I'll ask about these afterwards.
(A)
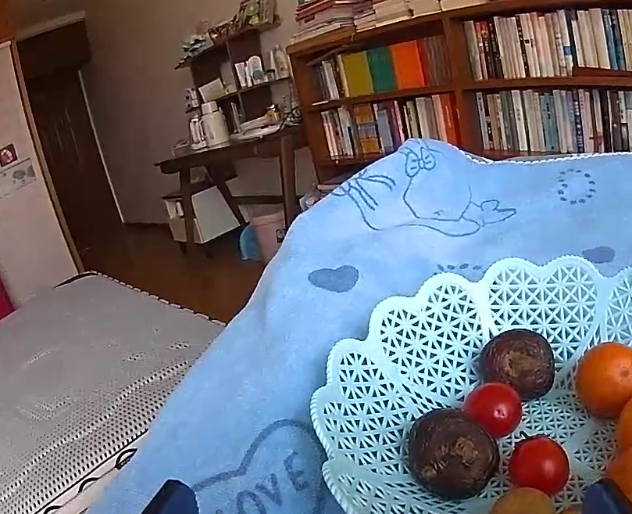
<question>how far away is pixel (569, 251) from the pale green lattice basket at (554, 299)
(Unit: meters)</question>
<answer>I'd say 0.14 m.</answer>
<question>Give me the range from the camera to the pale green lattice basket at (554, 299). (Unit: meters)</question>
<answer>I'd say 0.26 m.</answer>
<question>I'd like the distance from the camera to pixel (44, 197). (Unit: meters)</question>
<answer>Approximately 3.17 m.</answer>
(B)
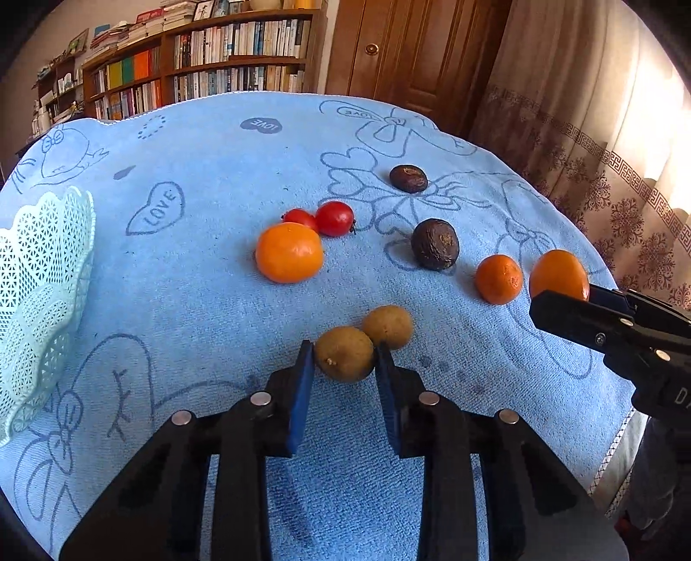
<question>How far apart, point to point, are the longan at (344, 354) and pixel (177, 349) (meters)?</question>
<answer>~0.09 m</answer>
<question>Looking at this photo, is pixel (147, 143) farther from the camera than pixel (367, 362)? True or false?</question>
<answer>True.</answer>
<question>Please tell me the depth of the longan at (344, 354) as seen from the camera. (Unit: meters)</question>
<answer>That's 0.11 m.</answer>
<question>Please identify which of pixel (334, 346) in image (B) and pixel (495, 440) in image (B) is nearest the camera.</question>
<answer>That would be pixel (495, 440) in image (B).</answer>
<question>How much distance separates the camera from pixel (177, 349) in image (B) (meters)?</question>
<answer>Estimated at 0.12 m.</answer>
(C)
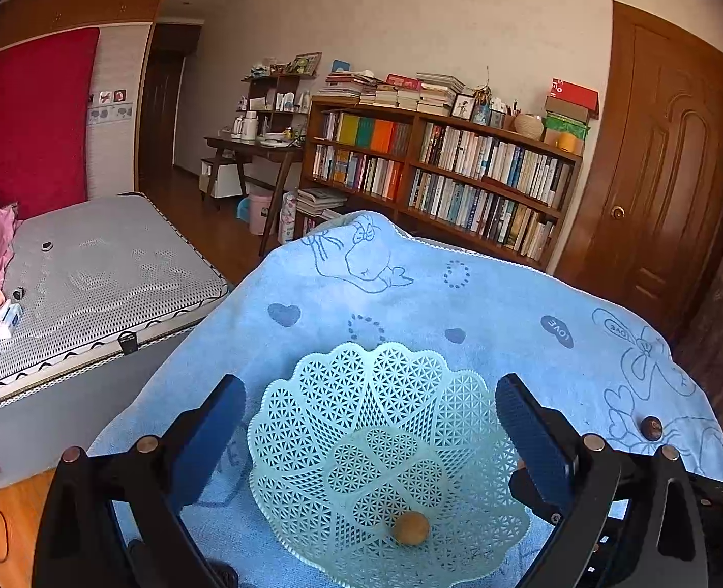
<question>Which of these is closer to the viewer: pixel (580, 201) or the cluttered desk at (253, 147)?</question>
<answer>It's pixel (580, 201).</answer>
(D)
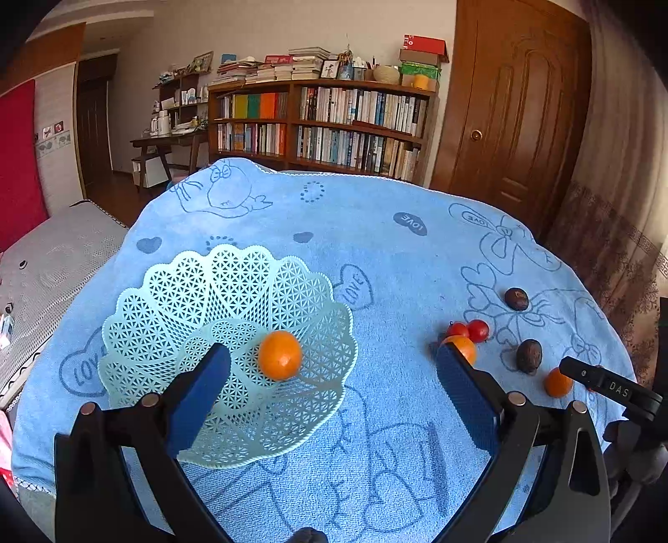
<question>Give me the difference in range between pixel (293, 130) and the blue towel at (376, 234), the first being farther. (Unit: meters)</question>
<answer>Pixel (293, 130) is farther by 1.01 m.</answer>
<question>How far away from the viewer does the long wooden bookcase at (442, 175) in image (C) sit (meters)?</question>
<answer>Estimated at 1.46 m.</answer>
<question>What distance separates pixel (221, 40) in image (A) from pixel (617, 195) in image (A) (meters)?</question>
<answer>Roughly 2.50 m in a straight line.</answer>
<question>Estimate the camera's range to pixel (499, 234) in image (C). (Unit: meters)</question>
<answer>It's 1.37 m away.</answer>
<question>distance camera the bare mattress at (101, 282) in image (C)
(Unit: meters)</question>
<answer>0.87 m or so.</answer>
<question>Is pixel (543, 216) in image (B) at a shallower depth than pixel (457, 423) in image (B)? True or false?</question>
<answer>False.</answer>
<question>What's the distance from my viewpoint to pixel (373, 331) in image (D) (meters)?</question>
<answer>That's 0.27 m.</answer>
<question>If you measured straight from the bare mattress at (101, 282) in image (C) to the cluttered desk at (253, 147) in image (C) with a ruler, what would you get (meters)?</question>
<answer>Straight line: 1.47 m.</answer>
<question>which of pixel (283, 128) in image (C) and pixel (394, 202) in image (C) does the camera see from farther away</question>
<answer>That's pixel (283, 128) in image (C).</answer>
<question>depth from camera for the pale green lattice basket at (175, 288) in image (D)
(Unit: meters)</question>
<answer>About 0.23 m.</answer>
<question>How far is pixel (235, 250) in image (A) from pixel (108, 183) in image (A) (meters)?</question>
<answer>Somewhere around 3.01 m.</answer>
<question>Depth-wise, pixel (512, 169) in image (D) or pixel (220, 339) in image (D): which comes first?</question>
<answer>The nearer one is pixel (220, 339) in image (D).</answer>
